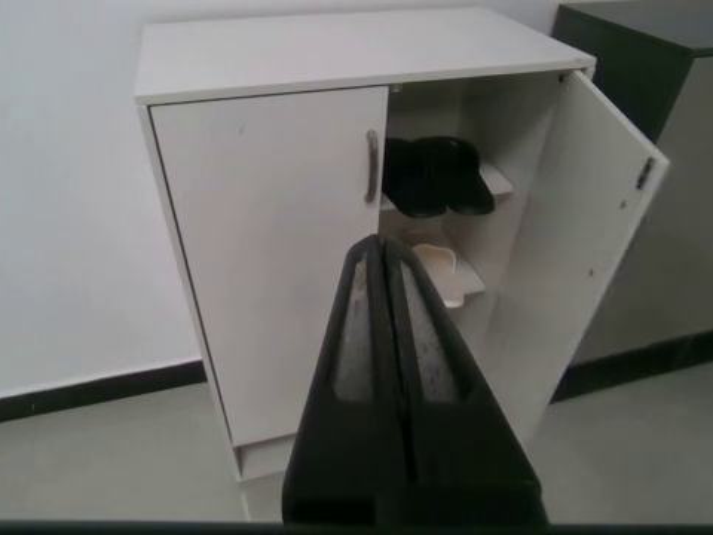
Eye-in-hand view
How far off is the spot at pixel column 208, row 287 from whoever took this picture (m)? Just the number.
0.57
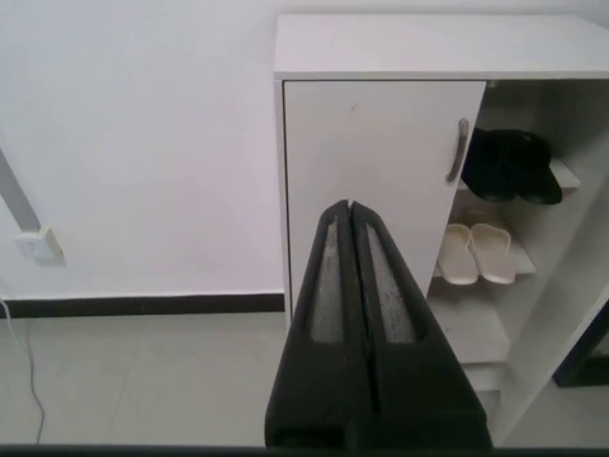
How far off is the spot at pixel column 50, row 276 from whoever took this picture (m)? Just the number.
1.03
